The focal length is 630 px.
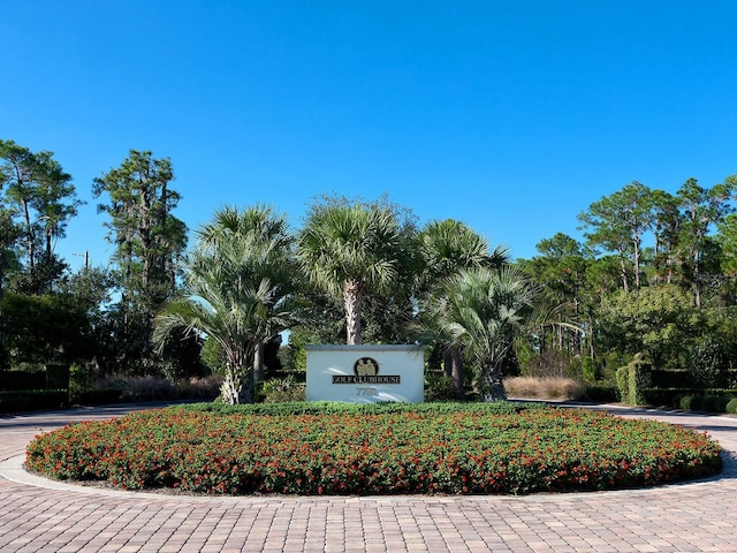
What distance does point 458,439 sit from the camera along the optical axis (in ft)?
27.4

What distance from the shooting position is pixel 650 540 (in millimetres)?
5195

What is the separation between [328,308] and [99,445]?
15.5 m

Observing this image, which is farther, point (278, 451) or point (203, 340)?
point (203, 340)

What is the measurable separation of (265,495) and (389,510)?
1533 millimetres

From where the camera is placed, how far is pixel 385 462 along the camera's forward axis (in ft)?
23.0

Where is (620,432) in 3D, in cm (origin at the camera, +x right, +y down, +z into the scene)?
(371, 230, 931)

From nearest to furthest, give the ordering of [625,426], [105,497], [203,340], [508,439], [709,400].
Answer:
[105,497] → [508,439] → [625,426] → [709,400] → [203,340]

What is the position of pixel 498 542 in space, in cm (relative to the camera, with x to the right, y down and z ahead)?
(107, 218, 519)

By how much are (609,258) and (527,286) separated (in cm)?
3256

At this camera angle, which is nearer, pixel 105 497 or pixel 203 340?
pixel 105 497

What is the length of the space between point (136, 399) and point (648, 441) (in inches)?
920

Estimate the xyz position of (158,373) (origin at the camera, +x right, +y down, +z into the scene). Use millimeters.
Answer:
(-10629, 4922, 31938)

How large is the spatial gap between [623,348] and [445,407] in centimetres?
1991

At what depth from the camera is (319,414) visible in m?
12.7

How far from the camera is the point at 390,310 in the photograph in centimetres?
2344

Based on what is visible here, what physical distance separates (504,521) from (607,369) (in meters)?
28.4

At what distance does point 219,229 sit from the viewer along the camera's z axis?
18.3 metres

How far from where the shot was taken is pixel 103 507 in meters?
6.39

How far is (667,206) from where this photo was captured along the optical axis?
41.1 m

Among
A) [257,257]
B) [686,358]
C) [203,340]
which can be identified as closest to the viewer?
[257,257]

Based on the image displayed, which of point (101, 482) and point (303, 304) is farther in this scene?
point (303, 304)

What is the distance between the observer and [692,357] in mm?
27828
